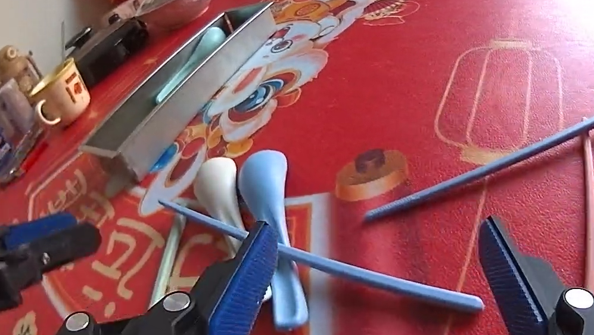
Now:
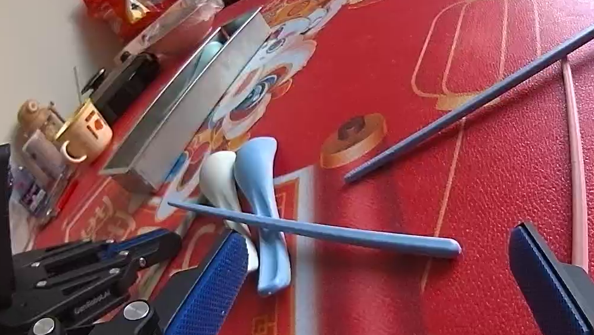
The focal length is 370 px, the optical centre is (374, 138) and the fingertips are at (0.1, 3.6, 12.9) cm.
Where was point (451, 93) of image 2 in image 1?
[476, 146]
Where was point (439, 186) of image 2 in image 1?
[463, 241]
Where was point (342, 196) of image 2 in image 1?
[361, 234]
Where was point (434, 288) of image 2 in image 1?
out of view
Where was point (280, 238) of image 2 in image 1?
[292, 268]
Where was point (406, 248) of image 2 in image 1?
[428, 299]
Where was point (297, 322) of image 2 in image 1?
out of view
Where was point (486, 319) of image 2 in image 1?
out of view
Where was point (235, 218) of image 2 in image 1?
[238, 236]
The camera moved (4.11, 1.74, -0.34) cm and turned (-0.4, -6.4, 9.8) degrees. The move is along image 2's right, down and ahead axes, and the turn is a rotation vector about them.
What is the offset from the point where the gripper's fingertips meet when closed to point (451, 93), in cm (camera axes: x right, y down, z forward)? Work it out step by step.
Match in image 1: (476, 146)
Lens distortion: small
Corrected for the turn = (476, 146) rotated by (0.4, 6.4, -9.8) degrees = (522, 122)
Parallax in x = 522 - 451 = 71 px
Pixels from centre = 522 - 374 = 148 px
Depth = (focal length × move right - pixels from centre × move ahead) / parallax = (370 × 4.11 - 148 × (-0.34)) / 71 = (1520.7 - (-50.32)) / 71 = 1571.02 / 71 = 22.1 cm
Right of the camera ≈ 4.8 cm
Down from the camera ≈ -2.7 cm
From the fingertips = (right, down, depth) - fingertips = (4.8, -2.7, 22.1) - (0.1, 3.6, 12.9) = (4.7, -6.3, 9.2) cm
If I closed now, would that point be between the fingertips? no
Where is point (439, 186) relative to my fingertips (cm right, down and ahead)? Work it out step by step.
Match in image 1: (463, 241)
Lens distortion: small
Corrected for the turn = (463, 241) rotated by (0.4, 6.4, -9.8) degrees = (525, 221)
Parallax in x = 525 - 439 = 86 px
Pixels from centre = 525 - 374 = 151 px
Depth = (focal length × move right - pixels from centre × move ahead) / parallax = (370 × 4.11 - 151 × (-0.34)) / 86 = (1520.7 - (-51.34)) / 86 = 1572.04 / 86 = 18.3 cm
Right of the camera = (x - centre x) × depth / focal length = (439 - 374) × 18.3 / 370 = 3.2 cm
Down from the camera = (y - centre y) × depth / focal length = (186 - 138) × 18.3 / 370 = 2.4 cm
From the fingertips = (right, down, depth) - fingertips = (3.2, 2.4, 18.3) - (0.1, 3.6, 12.9) = (3.1, -1.2, 5.4) cm
If I closed now, would that point be between the fingertips? no
